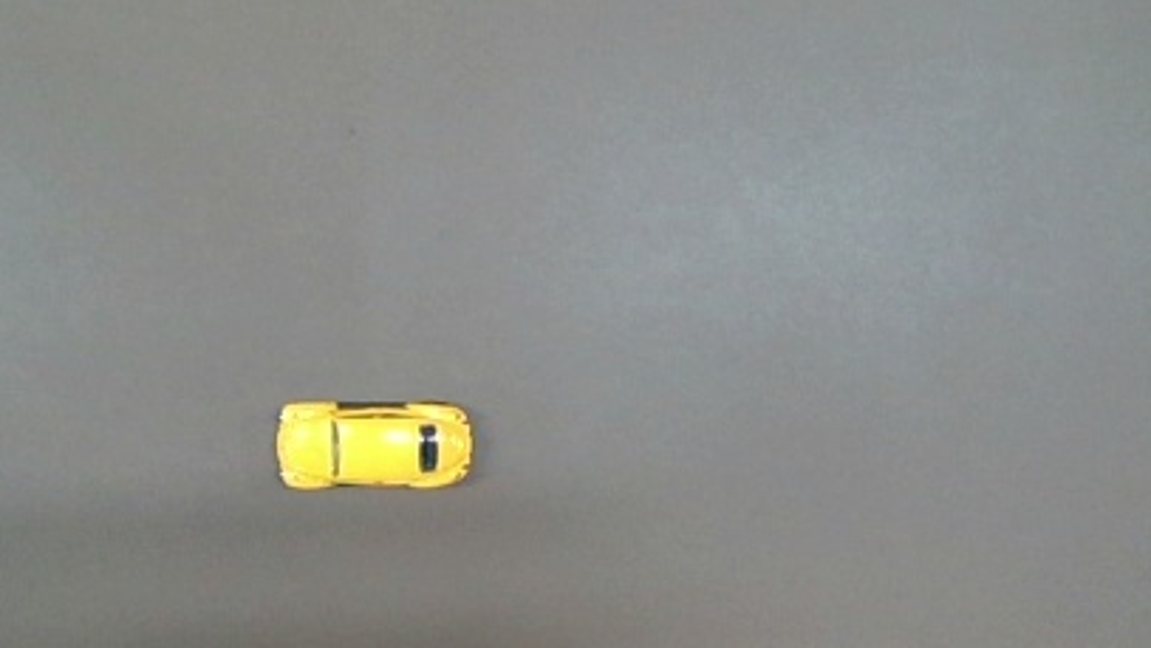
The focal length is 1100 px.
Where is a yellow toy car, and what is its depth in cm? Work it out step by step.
Pixel: (374, 448)
Endpoints: (275, 447), (473, 447)
Size in pixels = 473 - 275 = 198 px
Real size ~ 10.5 cm
Depth = focal length * real size / size in pixels = 1100 * 10.5 / 198 = 58.3 cm
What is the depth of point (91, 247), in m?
0.599
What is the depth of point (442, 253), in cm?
59.8
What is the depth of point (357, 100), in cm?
59.0
